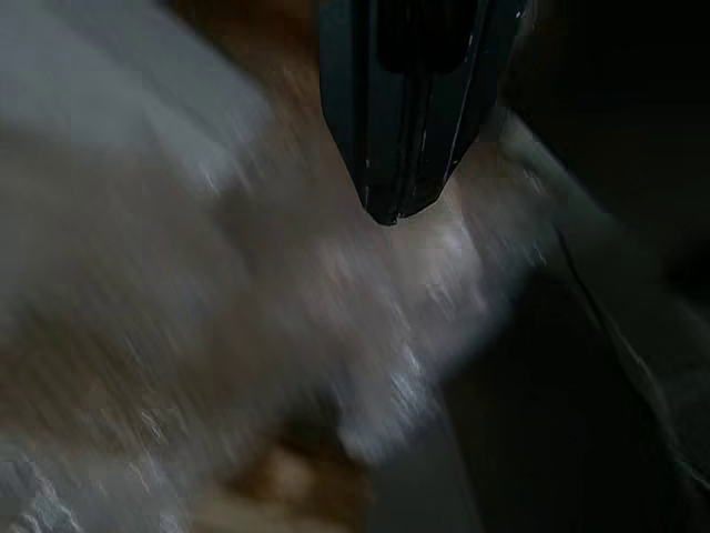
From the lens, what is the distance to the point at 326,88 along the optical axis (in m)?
0.070

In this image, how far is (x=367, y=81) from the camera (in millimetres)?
67

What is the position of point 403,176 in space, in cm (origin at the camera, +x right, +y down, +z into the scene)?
(0.9, -1.9, 8.6)

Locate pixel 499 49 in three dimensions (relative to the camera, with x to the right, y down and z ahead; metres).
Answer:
(0.021, -0.033, 0.066)

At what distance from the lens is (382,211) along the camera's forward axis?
0.106 m

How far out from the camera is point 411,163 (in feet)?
0.269

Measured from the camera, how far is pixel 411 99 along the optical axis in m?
0.069

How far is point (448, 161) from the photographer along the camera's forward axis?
0.274 feet

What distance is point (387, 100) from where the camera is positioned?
0.227 feet

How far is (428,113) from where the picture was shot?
71 mm

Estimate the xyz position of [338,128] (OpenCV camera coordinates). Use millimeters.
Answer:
(-3, -25, 78)

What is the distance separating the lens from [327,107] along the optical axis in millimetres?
75
